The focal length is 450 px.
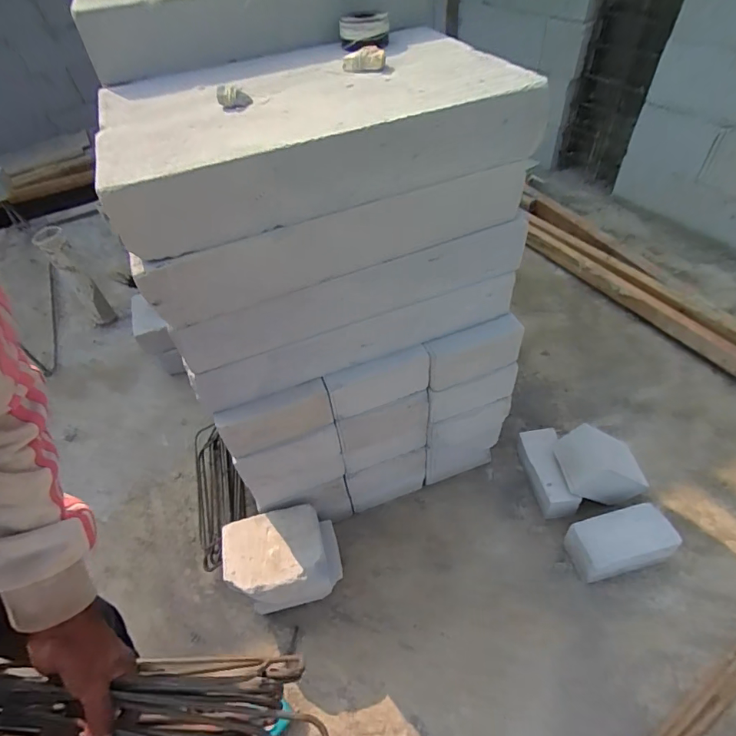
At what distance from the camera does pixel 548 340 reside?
155.3cm

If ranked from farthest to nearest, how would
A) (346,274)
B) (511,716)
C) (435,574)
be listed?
(435,574)
(511,716)
(346,274)

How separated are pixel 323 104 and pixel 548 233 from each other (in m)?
1.497

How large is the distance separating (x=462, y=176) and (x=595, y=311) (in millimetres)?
1212

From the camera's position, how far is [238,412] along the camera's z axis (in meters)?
0.764

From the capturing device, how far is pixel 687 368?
1.412 meters

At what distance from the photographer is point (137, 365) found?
163.0cm

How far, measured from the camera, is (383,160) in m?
0.593

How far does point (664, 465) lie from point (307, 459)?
1000mm

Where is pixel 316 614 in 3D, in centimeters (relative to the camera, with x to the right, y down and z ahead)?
(-11.7, 55.8, 101.2)

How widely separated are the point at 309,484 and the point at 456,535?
420mm

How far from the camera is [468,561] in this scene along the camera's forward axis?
1.073m

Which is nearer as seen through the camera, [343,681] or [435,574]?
[343,681]

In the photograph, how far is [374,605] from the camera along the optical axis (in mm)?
1022

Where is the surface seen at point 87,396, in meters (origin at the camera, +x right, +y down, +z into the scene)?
(-0.948, 0.097, 1.511)

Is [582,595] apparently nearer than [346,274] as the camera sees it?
No

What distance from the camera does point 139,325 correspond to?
145.0cm

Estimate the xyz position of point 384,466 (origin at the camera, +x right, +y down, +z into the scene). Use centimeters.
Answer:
(3.8, 22.9, 104.0)

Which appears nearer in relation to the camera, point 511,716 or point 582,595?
point 511,716

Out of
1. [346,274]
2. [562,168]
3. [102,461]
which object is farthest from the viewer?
[562,168]

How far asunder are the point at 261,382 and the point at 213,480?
0.605 meters

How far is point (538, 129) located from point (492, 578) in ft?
3.037

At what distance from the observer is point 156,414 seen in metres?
1.472
